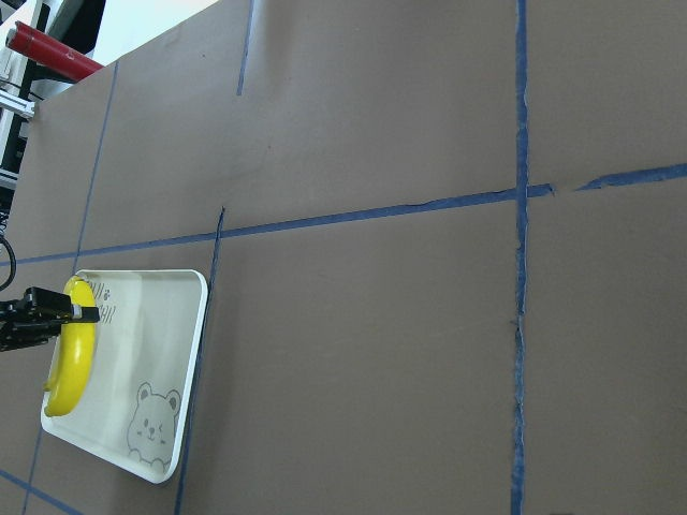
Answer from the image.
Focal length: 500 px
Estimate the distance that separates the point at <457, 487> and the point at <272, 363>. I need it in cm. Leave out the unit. 23.9
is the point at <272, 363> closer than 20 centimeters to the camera no
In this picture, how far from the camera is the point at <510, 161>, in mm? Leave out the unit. 432
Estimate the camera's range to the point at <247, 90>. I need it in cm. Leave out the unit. 69.5
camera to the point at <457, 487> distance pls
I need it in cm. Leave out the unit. 39.6
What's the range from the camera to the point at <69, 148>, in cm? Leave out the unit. 104.1
